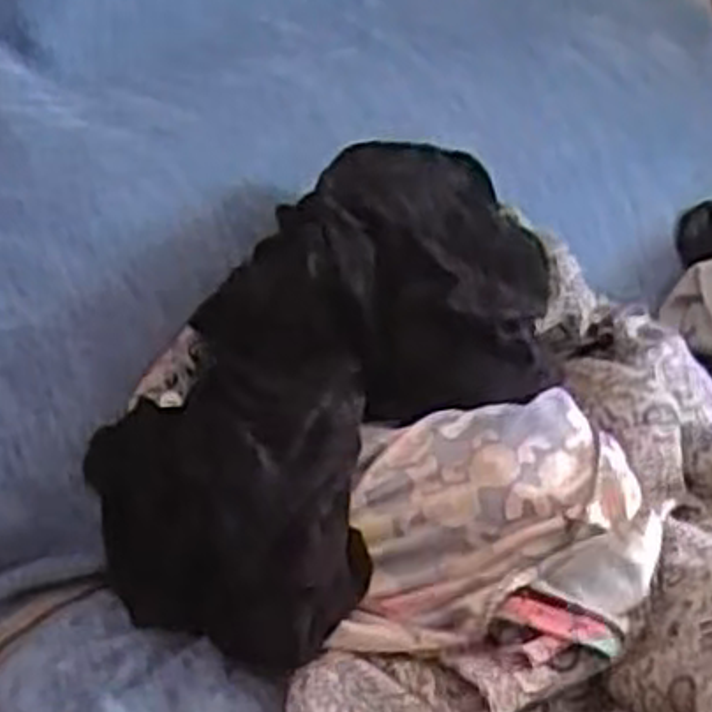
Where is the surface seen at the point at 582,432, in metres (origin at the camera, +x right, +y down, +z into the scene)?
(0.104, 0.035, 0.584)

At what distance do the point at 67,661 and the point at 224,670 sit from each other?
0.078 metres

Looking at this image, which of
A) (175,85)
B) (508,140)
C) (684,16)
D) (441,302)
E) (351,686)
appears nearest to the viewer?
(351,686)

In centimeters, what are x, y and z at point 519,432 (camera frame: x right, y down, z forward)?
(7.5, 3.5, 58.3)

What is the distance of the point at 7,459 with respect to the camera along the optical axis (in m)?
0.627

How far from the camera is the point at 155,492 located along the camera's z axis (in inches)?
23.22

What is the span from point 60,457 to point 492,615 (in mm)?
236

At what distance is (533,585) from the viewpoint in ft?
1.763

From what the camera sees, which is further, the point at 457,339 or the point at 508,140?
the point at 508,140

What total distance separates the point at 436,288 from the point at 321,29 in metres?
0.355

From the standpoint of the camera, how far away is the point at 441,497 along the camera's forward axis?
1.861ft

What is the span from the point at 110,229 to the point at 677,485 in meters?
0.327

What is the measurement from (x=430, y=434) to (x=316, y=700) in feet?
0.457

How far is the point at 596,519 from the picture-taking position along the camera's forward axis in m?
0.552

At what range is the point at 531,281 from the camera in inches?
25.10

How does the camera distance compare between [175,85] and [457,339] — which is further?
[175,85]

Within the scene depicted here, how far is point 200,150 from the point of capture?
749mm

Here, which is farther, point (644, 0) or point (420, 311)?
point (644, 0)

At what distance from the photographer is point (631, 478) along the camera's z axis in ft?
1.904

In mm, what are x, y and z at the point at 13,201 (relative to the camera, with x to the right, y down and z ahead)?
(-188, -85, 675)

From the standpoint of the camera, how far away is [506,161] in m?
0.858

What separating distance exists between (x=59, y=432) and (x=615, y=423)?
10.99 inches

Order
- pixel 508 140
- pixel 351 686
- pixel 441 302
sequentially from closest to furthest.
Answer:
pixel 351 686, pixel 441 302, pixel 508 140
